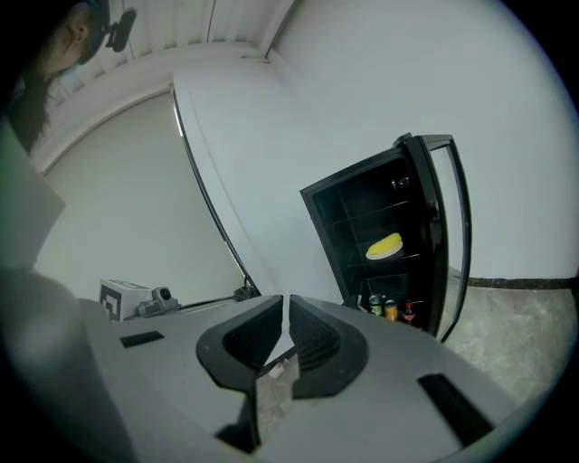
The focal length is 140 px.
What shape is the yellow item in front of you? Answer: It is elongated with rounded ends.
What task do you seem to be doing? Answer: Possibly taking something from a fridge
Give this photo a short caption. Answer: Open black fridge seen past gripper
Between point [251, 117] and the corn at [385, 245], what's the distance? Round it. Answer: Approximately 47 in
